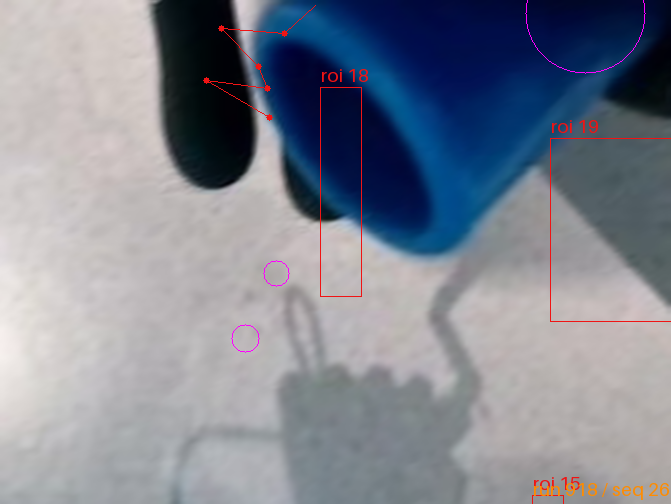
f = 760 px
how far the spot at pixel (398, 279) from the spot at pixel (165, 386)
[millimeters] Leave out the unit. 129
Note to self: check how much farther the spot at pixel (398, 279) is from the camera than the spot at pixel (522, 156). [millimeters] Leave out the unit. 331
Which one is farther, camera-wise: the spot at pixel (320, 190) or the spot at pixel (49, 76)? spot at pixel (49, 76)
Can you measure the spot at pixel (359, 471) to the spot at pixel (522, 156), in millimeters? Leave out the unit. 315
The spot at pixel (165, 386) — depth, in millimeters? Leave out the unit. 367
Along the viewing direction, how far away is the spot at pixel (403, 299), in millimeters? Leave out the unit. 402
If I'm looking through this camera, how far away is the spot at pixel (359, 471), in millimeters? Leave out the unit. 367
